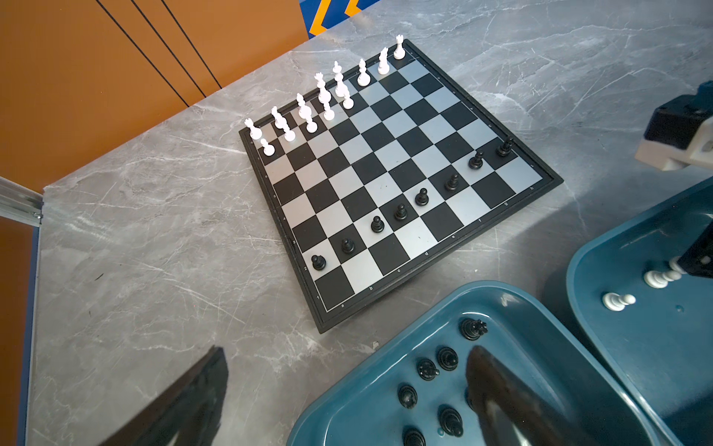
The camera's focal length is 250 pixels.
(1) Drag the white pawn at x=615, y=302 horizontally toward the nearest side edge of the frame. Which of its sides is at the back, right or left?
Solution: left
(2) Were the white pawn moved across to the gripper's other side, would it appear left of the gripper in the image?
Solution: yes
